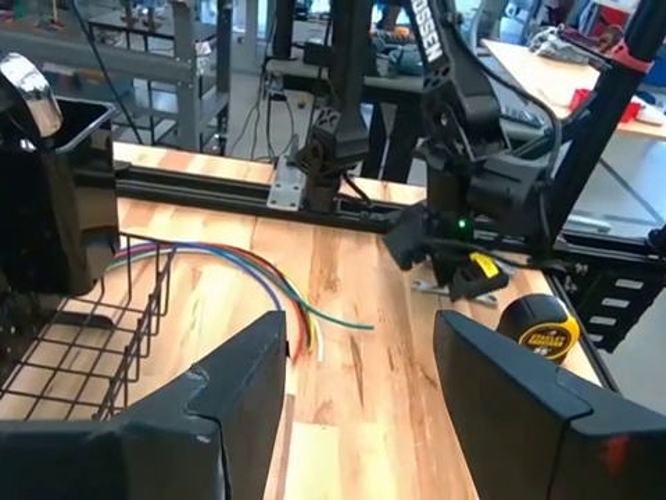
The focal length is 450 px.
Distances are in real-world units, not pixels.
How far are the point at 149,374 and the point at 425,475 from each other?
0.289 metres

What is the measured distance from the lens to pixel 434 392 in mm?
492

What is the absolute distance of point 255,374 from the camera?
72 millimetres

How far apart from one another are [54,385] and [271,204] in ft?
1.294

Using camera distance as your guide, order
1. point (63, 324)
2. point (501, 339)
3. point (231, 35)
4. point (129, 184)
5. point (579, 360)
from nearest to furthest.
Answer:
point (501, 339), point (63, 324), point (579, 360), point (129, 184), point (231, 35)

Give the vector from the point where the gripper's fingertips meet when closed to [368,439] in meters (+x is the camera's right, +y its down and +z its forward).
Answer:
(0.026, 0.164, 0.325)

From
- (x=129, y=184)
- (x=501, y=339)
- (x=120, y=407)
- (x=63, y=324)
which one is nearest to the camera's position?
(x=501, y=339)

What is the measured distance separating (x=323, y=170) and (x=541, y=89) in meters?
2.232

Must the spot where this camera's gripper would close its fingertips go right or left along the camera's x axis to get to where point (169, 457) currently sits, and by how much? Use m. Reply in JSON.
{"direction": "left", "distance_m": 0.024}

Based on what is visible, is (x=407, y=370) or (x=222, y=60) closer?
(x=407, y=370)

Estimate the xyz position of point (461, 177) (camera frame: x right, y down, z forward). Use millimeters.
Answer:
(139, -79, 491)

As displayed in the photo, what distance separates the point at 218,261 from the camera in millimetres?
615

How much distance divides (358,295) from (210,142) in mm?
2124

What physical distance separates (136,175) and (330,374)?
1.605 ft

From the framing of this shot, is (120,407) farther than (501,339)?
Yes

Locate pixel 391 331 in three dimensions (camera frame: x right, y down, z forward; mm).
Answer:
(73, 101, 558)

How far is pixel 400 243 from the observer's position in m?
0.559

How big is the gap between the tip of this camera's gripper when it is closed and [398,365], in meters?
0.427

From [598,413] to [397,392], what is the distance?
17.55 inches

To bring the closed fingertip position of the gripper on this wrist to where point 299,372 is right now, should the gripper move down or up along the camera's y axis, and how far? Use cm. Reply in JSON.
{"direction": "down", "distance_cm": 11.3}

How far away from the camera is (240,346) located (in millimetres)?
83

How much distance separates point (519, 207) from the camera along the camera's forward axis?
0.449 meters

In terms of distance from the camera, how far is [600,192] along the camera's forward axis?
117.52 inches

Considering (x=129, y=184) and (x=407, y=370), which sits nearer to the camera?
(x=407, y=370)

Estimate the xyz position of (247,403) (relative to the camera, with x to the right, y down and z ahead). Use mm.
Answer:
(-13, 23, 67)

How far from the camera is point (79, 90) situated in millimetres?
2331

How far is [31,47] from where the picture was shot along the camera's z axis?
2.085 metres
